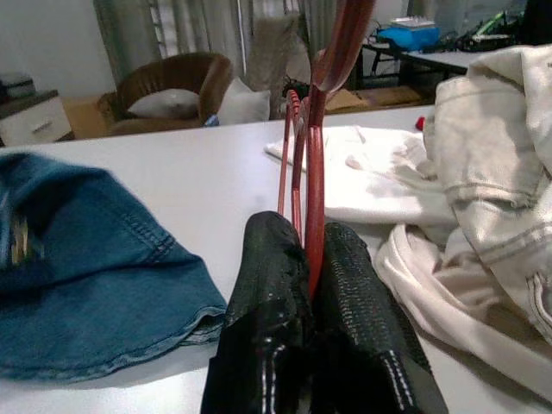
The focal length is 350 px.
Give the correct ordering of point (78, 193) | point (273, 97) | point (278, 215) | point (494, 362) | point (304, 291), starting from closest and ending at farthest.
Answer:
point (304, 291) → point (278, 215) → point (494, 362) → point (78, 193) → point (273, 97)

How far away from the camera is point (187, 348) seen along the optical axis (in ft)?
0.74

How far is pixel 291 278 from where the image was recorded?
0.207 feet

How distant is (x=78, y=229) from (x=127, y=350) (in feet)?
0.31

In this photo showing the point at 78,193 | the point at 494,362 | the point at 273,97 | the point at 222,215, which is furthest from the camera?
the point at 273,97

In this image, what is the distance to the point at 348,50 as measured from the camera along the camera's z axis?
56 millimetres

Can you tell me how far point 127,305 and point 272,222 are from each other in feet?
0.65

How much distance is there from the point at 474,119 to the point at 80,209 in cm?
30.4

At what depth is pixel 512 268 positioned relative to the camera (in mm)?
174

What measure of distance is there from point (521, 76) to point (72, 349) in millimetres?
360

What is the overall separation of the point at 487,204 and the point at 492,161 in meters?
0.04

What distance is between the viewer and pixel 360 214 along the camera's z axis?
30.7 centimetres

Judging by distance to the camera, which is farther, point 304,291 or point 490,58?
point 490,58

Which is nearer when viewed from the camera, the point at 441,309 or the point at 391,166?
the point at 441,309

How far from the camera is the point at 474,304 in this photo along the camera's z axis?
206mm

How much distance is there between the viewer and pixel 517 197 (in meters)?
0.20

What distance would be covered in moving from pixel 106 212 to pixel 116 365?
0.10 m

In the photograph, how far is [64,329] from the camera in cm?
22.5

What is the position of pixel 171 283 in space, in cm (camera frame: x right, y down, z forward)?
(-7.9, 5.9, 26.2)

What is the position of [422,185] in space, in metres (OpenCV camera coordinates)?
(0.137, -0.017, 0.325)

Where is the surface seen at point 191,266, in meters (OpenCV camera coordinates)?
(-0.069, 0.050, 0.285)

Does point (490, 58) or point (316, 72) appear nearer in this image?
point (316, 72)

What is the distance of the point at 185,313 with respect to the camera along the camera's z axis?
239 mm
